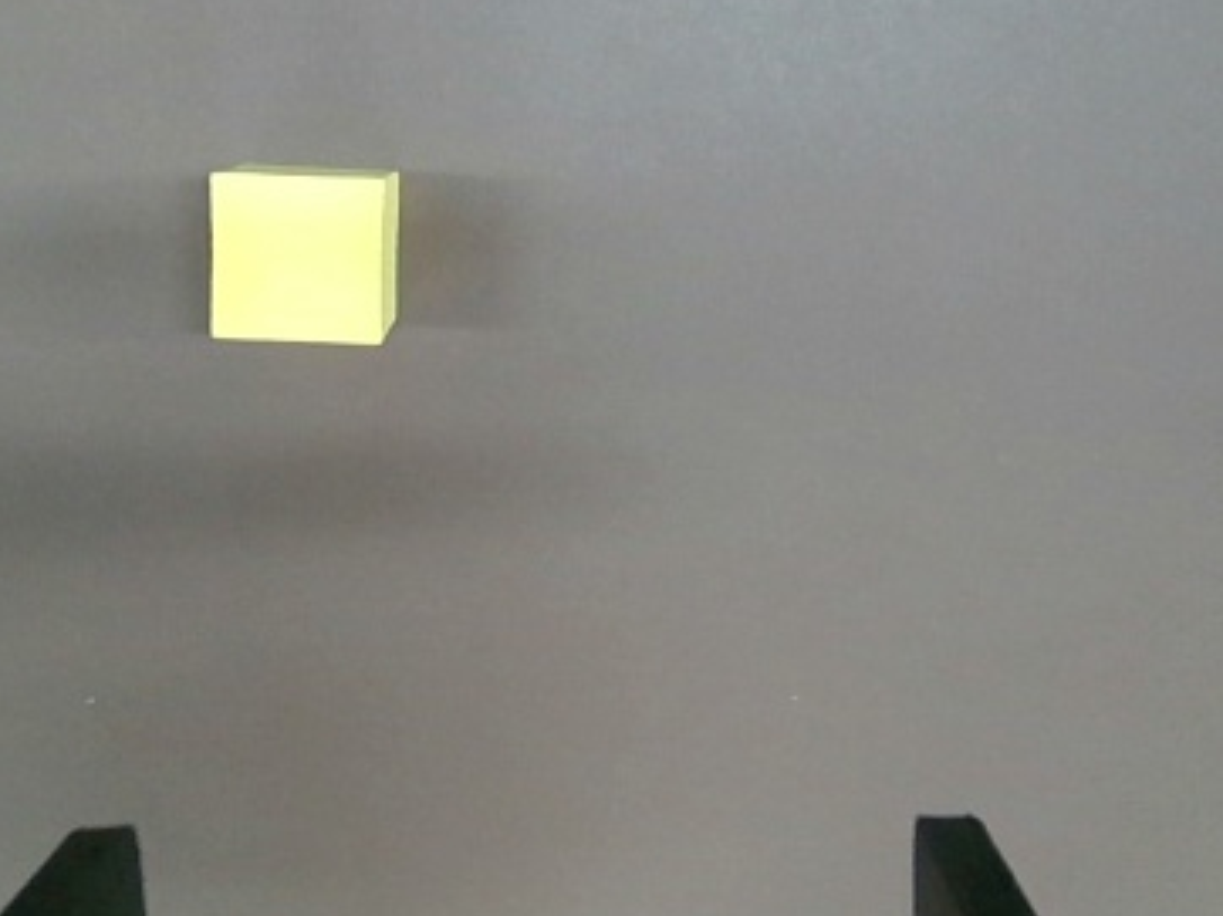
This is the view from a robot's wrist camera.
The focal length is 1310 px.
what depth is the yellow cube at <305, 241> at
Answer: roughly 466 millimetres
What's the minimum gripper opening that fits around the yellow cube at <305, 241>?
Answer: roughly 64 millimetres
